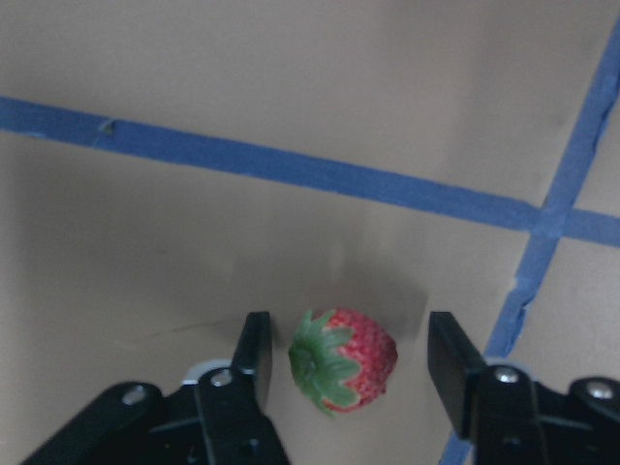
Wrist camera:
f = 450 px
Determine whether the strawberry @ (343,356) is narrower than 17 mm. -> No.
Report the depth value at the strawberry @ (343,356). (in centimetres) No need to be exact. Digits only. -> 13
